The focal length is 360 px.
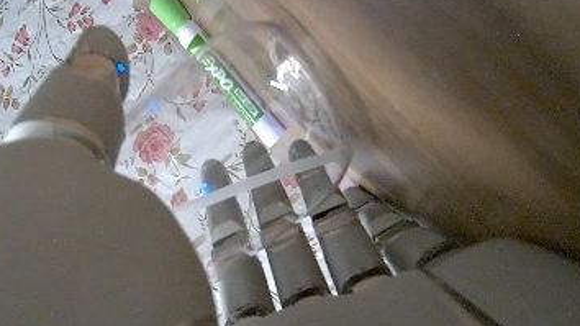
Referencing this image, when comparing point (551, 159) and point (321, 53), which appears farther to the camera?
point (321, 53)

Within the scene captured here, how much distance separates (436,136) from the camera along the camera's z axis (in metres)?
0.087

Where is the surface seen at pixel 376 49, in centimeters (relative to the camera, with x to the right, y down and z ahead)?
(1.7, -2.1, 8.3)

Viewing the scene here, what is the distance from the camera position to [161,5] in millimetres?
234

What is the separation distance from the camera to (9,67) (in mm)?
695

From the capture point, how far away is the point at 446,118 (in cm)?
7.8

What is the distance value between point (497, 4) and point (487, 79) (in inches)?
0.51

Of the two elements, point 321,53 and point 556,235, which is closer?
point 556,235

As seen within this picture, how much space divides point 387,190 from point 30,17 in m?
0.823

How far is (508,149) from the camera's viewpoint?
0.068 m

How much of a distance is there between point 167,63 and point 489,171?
666mm

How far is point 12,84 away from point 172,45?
352 mm

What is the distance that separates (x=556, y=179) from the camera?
63 millimetres

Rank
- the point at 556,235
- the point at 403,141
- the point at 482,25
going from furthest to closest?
the point at 403,141, the point at 556,235, the point at 482,25

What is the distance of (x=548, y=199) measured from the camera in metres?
0.069

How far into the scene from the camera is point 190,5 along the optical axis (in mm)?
232

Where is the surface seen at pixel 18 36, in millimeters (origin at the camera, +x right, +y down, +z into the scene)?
(-543, -231, 696)
